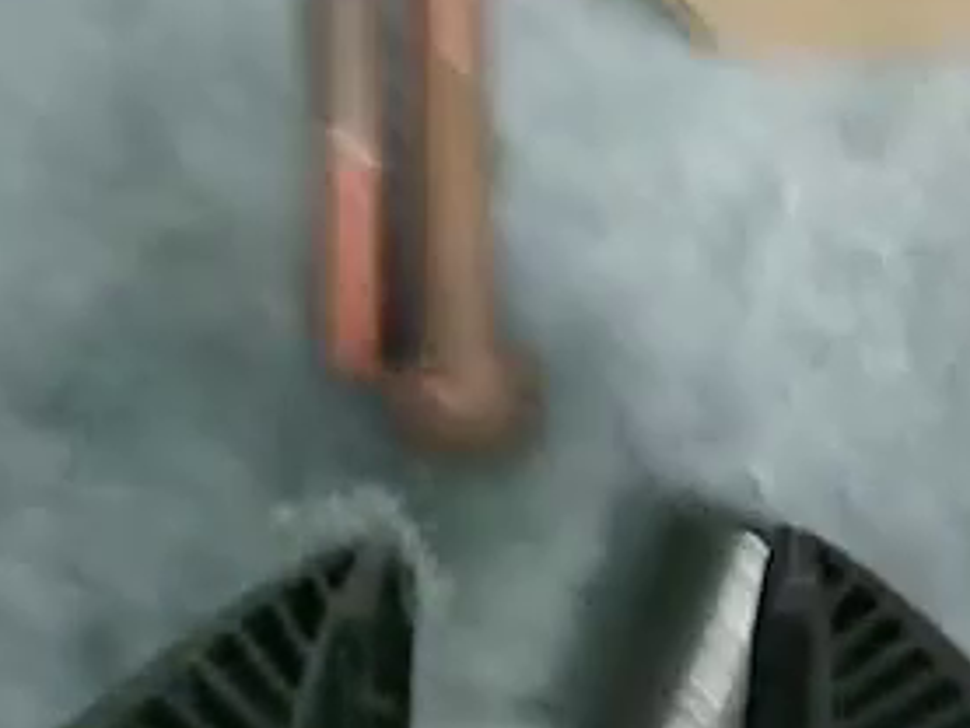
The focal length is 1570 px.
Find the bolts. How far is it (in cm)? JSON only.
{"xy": [390, 148], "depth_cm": 19.7}
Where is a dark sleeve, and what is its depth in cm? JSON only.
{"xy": [670, 666], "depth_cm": 17.0}
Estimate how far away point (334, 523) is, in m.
0.194
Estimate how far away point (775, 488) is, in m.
0.179
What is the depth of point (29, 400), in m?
0.209
